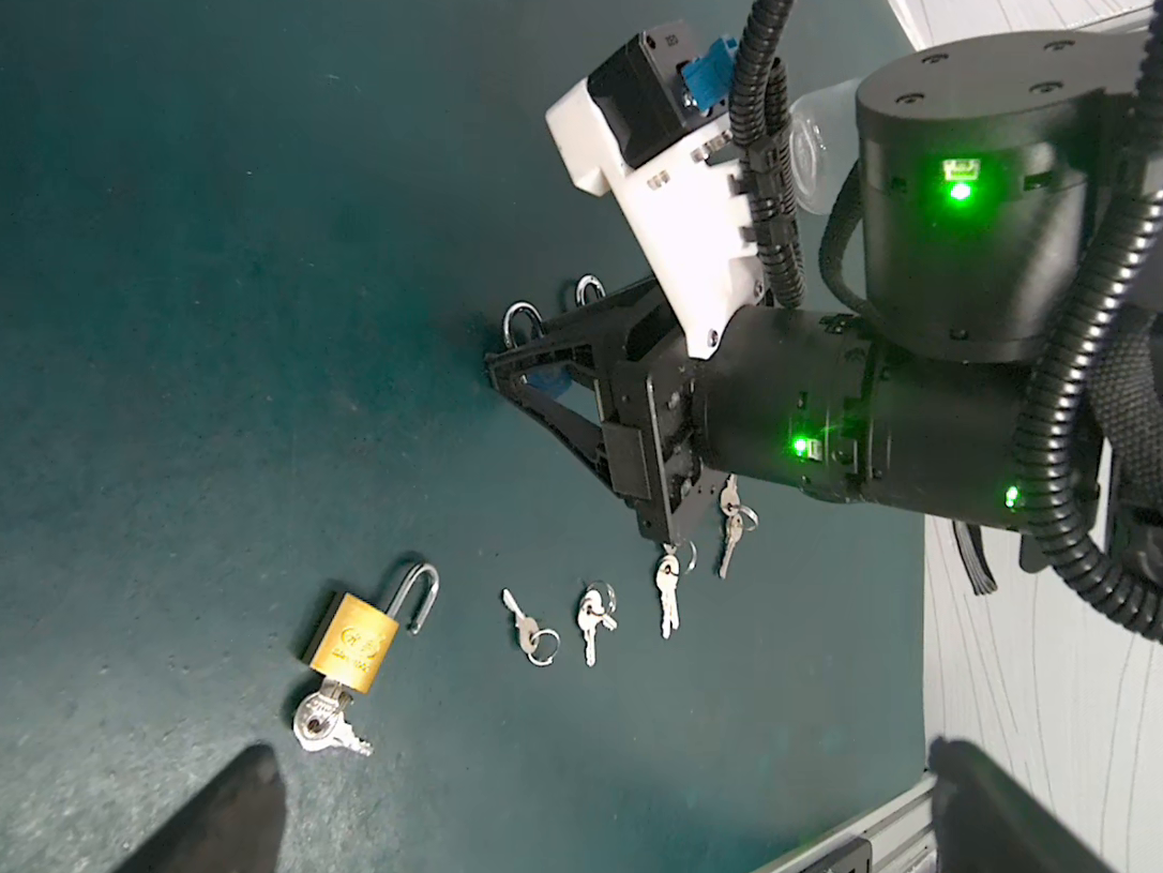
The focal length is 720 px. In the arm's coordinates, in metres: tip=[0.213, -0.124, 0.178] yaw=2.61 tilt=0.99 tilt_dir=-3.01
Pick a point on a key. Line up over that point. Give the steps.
Key: at (326, 722)
Spot straight below the gripper: (126, 604)
Error right in the image ≈ 0.060 m
Error up in the image ≈ -0.046 m
Image right, in the arm's axes = (cos(yaw), sin(yaw)) = (cos(2.61), sin(2.61)) = (-0.862, 0.507)
Image up, in the arm's axes = (-sin(yaw), cos(yaw)) = (-0.507, -0.862)
Move = error right × image right + error up × image up = 0.060 × (-0.862, 0.507) + (-0.046) × (-0.507, -0.862) = (-0.028, 0.070) m
New position = tip + move = (0.213, -0.124) + (-0.028, 0.070) = (0.185, -0.054) m
Length of the move = √((-0.028)² + 0.070²) = 0.075 m
Lined up before moving (within 0.02 m)? 0.075 ≥ 0.02, so no
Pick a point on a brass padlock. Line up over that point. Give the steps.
Brass padlock: at (356, 642)
Spot straight below the gripper: (126, 604)
Error right in the image ≈ 0.066 m
Error up in the image ≈ -0.021 m
Image right, in the arm's axes = (cos(yaw), sin(yaw)) = (cos(2.61), sin(2.61)) = (-0.862, 0.507)
Image up, in the arm's axes = (-sin(yaw), cos(yaw)) = (-0.507, -0.862)
Move = error right × image right + error up × image up = 0.066 × (-0.862, 0.507) + (-0.021) × (-0.507, -0.862) = (-0.046, 0.052) m
New position = tip + move = (0.213, -0.124) + (-0.046, 0.052) = (0.167, -0.072) m
Length of the move = √((-0.046)² + 0.052²) = 0.069 m
Lined up before moving (within 0.02 m)? 0.069 ≥ 0.02, so no
